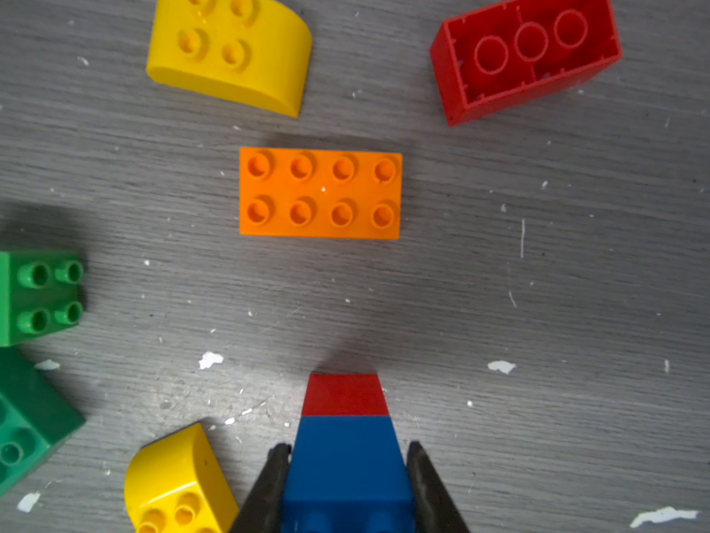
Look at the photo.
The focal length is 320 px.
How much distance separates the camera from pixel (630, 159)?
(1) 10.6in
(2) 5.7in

2

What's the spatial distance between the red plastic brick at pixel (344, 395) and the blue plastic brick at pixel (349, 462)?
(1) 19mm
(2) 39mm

2

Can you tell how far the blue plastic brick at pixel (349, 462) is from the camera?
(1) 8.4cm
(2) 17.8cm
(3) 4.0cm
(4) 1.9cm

1

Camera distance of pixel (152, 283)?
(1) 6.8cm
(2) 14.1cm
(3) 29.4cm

2

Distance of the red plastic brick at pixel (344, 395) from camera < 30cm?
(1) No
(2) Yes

2

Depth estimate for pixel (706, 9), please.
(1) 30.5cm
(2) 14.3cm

2

